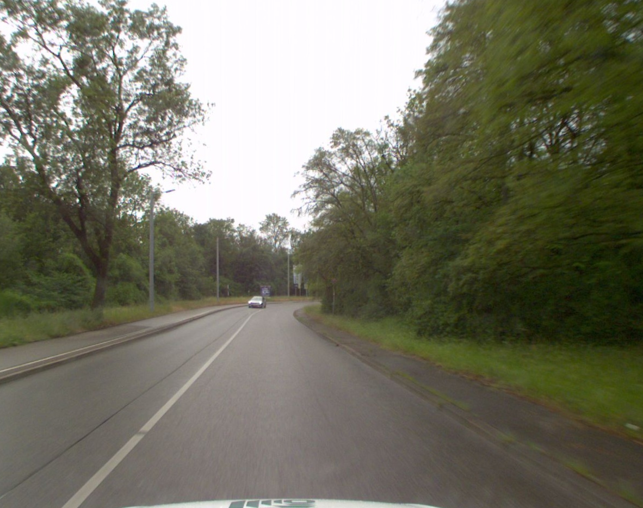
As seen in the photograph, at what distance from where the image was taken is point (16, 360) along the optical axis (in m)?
12.0

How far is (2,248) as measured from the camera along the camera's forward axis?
33939mm

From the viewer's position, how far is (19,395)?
824cm

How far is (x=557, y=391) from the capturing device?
7389 millimetres

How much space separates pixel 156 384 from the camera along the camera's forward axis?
30.4 feet

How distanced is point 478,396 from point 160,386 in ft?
17.6

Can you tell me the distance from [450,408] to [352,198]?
30163 millimetres

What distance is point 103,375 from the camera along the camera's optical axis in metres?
10.4

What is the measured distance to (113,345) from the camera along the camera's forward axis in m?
16.3

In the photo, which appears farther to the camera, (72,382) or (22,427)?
(72,382)

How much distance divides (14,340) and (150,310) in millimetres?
21515

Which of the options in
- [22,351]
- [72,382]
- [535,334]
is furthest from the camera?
[535,334]

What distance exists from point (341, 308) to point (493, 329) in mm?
26480

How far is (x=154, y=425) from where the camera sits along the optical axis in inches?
248

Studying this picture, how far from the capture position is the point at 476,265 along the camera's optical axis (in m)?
13.6

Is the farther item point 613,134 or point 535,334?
point 535,334

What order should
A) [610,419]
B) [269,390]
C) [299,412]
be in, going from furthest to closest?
1. [269,390]
2. [299,412]
3. [610,419]

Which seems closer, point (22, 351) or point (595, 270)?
point (22, 351)

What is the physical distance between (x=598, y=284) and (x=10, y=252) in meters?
32.2

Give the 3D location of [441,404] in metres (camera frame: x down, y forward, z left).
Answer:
(2.11, 7.49, -1.64)

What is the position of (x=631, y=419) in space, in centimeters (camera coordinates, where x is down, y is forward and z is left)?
(175, 587, -325)

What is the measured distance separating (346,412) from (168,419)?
2.42 meters

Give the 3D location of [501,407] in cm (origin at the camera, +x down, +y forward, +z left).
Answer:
(203, 715, -235)
